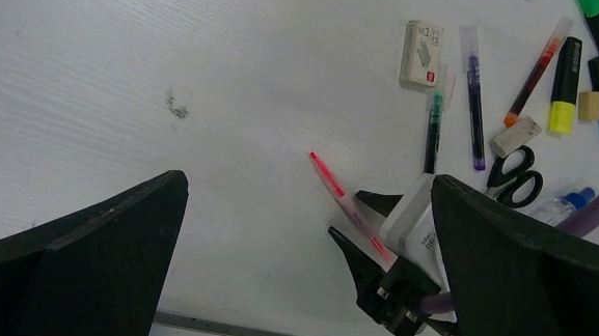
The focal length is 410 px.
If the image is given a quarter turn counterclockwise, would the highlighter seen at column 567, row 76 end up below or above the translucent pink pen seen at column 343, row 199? above
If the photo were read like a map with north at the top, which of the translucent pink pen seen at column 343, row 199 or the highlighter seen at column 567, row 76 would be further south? the translucent pink pen
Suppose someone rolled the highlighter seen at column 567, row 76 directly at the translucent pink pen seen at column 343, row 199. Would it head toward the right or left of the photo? left
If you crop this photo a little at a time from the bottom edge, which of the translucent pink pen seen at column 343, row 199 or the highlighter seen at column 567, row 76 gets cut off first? the translucent pink pen
